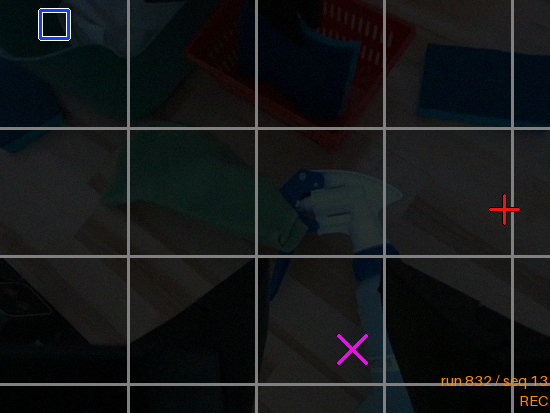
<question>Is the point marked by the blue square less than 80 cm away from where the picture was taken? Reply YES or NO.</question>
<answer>YES</answer>
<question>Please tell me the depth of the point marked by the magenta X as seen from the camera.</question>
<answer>27.7 cm</answer>
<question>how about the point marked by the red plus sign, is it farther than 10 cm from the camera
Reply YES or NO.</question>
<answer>YES</answer>
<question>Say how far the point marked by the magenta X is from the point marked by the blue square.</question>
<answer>42.2 cm</answer>
